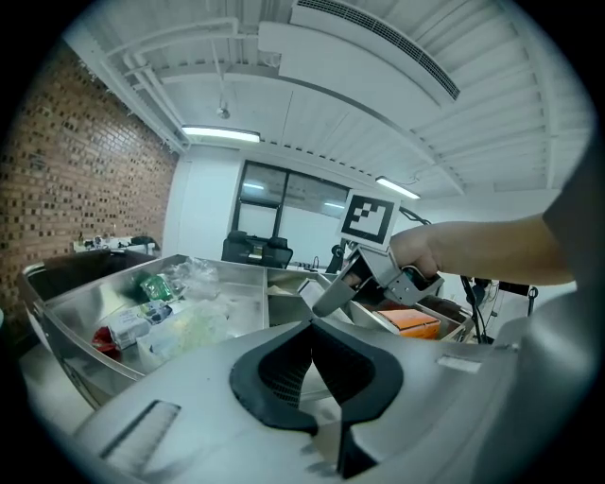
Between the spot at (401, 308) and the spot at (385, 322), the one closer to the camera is the spot at (385, 322).
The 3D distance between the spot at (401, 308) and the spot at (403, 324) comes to 0.20 m.
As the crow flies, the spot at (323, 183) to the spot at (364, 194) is 3.08 m.
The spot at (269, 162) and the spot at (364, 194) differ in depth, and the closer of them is the spot at (364, 194).
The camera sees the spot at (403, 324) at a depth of 0.22 m.
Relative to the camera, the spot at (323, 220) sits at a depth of 3.05 m.
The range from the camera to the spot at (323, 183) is 2.98 m.
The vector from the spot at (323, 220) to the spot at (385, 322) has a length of 2.89 m.
